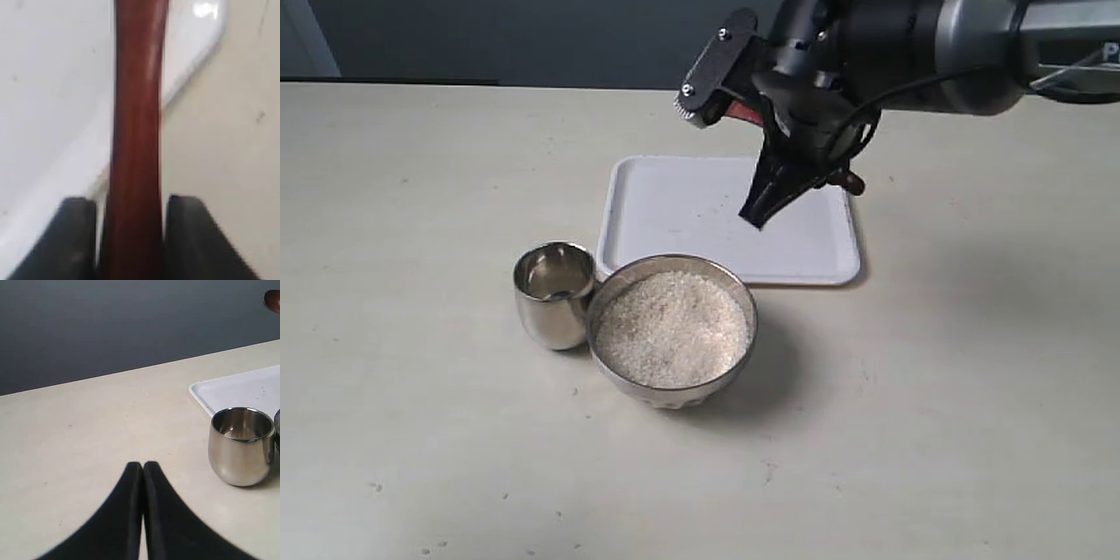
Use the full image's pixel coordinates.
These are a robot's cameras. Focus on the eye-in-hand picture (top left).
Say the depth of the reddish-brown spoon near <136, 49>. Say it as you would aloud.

ten centimetres

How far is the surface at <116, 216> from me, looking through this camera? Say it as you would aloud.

ten centimetres

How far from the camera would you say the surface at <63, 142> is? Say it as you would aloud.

twenty-six centimetres

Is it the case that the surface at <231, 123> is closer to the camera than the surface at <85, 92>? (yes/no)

no

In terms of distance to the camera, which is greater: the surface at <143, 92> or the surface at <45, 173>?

the surface at <45, 173>

